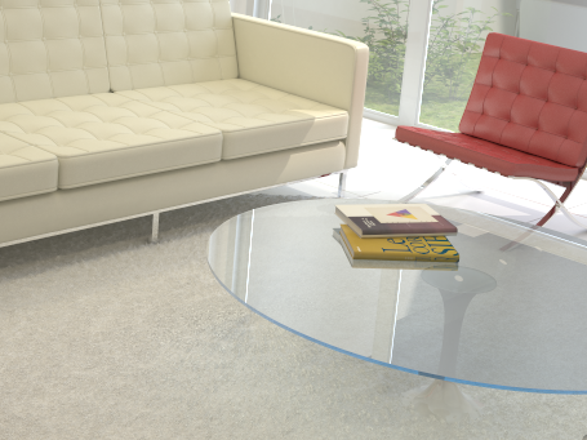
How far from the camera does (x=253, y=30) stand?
549 cm

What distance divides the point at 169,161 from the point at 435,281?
4.94ft

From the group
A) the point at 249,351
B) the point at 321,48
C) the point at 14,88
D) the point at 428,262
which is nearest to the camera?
the point at 428,262

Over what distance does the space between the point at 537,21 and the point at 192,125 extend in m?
2.39

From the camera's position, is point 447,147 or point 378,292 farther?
point 447,147

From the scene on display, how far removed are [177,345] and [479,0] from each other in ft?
11.4

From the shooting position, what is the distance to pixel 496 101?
17.4 feet

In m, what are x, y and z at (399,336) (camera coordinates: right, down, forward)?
(0.27, 0.29, 2.87)

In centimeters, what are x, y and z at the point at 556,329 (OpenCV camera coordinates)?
(69, 29, 299)

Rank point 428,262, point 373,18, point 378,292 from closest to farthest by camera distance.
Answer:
point 378,292
point 428,262
point 373,18

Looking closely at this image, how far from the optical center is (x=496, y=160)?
186 inches

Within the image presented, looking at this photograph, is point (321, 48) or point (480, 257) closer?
point (480, 257)

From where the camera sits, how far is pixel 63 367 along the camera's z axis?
3458 mm

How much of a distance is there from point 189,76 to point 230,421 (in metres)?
2.50

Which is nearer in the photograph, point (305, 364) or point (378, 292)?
point (378, 292)

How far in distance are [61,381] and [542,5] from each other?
375cm

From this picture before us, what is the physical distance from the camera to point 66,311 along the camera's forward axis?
3.86m

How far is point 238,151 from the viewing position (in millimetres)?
4674

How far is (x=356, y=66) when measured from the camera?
5.11m

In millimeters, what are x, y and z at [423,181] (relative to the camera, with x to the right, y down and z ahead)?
(664, -197, 5791)

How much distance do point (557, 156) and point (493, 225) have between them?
1.34 metres

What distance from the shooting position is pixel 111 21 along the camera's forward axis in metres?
5.05

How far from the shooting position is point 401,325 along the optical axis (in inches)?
116
